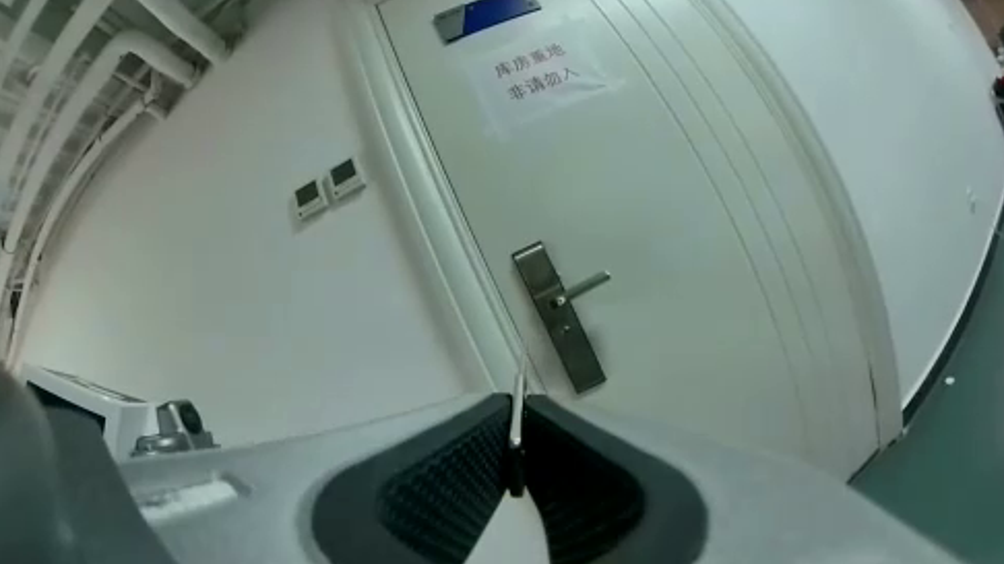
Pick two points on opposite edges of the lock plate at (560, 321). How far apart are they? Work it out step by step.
True size ≈ 33.0 cm
Edges: (526, 246), (594, 387)
Size in pixels = √((594 − 526)² + (387 − 246)²) = 157 px
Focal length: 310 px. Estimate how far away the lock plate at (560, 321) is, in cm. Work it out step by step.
Distance = focal length × true size / size in pixels = 310 × 33.0 / 157 = 65.2 cm
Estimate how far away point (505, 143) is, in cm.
68.3
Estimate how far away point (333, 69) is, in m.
0.716
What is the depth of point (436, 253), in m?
0.642
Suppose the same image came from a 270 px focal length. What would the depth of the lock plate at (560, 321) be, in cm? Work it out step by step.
Distance = focal length × true size / size in pixels = 270 × 33.0 / 157 = 56.8 cm
